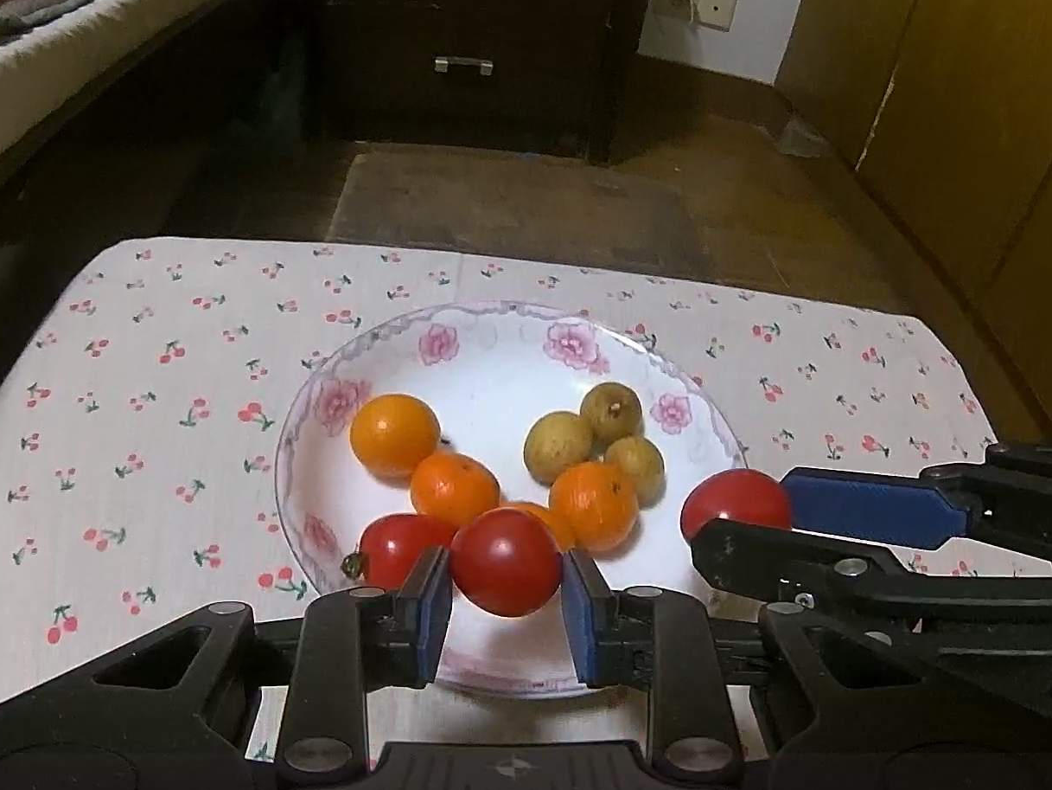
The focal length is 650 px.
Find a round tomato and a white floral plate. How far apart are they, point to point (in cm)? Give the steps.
Round tomato: at (506, 564), depth ≈ 14.8 cm
White floral plate: at (493, 365), depth ≈ 30.3 cm
Difference across the image ≈ 5.8 cm
Depth difference = 30.3 - 14.8 = 15.5 cm
Total distance = sqrt(difference across the image^2 + depth difference^2) = sqrt(5.8^2 + 15.5^2) = 16.5 cm
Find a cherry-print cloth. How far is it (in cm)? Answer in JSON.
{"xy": [108, 497], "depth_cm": 23.7}
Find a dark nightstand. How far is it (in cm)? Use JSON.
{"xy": [478, 5], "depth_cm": 85.7}
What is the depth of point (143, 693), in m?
0.064
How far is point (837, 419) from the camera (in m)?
0.329
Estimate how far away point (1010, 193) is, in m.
0.652
